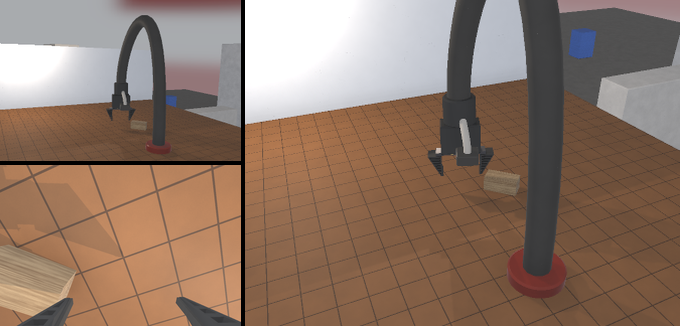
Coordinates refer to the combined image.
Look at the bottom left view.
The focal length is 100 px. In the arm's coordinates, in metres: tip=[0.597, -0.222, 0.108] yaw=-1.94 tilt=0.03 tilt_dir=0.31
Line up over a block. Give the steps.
Block: pixel (24, 280)
Spot straight below the gripper: (121, 275)
Error right in the picture ~ -0.070 m
Error up in the picture ~ 0.012 m, after correcting for the viewing angle (in raw pixels, the point is below the landing spot)
Picture right, in the arm's axes = (cos(yaw), sin(yaw)) = (cos(-1.94), sin(-1.94)) = (-0.361, -0.933)
Picture up, in the arm's axes = (-sin(yaw), cos(yaw)) = (0.933, -0.361)
Move = error right * picture right + error up * picture up = -0.070 * (-0.361, -0.933) + 0.012 * (0.933, -0.361) = (0.036, 0.061) m
Target = tip + move = (0.597, -0.222) + (0.036, 0.061) = (0.633, -0.161) m
Distance to move = sqrt(0.036**2 + 0.061**2) = 0.071 m
Already lined up (within 0.02 m)? 0.071 >= 0.02, so no
